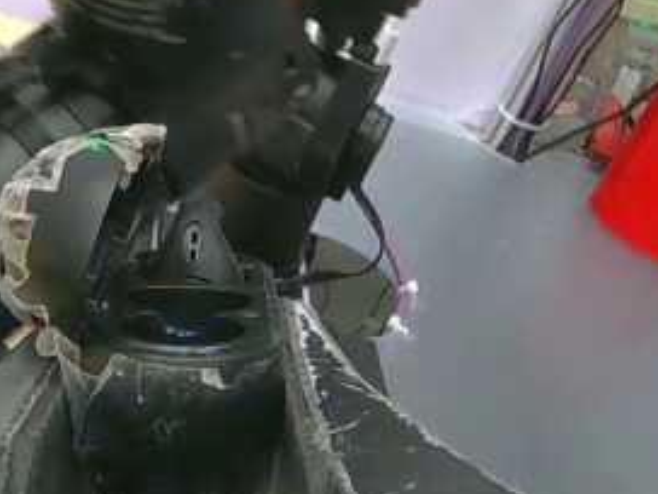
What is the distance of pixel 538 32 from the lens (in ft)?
2.566

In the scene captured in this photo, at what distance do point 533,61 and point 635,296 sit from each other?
21.5 cm

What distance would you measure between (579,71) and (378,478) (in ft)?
2.510

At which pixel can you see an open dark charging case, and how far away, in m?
(172, 328), 0.114 m

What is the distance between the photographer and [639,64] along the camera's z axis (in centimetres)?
83.5

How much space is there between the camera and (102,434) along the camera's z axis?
10.3 cm

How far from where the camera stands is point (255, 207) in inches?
19.02

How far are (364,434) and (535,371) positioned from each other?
1.605 ft

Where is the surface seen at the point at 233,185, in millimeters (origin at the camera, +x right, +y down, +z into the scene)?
(-50, -32, 482)

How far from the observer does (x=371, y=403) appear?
0.103 m

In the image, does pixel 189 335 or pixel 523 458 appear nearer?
pixel 189 335

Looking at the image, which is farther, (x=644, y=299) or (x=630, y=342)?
(x=644, y=299)

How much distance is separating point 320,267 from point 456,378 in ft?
0.323

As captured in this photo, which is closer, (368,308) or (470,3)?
(368,308)

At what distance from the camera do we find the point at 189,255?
0.127 m

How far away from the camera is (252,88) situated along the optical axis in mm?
205

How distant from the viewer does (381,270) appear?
57.3 centimetres

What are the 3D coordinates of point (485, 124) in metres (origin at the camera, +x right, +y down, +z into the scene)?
(0.133, -0.106, 0.821)
